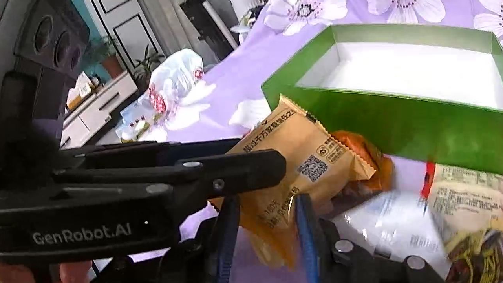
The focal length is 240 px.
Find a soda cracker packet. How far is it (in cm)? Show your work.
Pixel: (319, 165)
Edge pixels: (245, 228), (327, 132)
Size in pixels = sqrt((327 - 245)**2 + (228 - 132)**2) = 126 px
Real size ~ 7.1 cm
Distance from the camera = focal length * real size / size in pixels = 240 * 7.1 / 126 = 13.5 cm
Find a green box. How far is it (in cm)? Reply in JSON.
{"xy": [444, 124], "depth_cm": 15.4}
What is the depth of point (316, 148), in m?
0.131
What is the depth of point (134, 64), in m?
2.044
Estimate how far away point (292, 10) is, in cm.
63.8
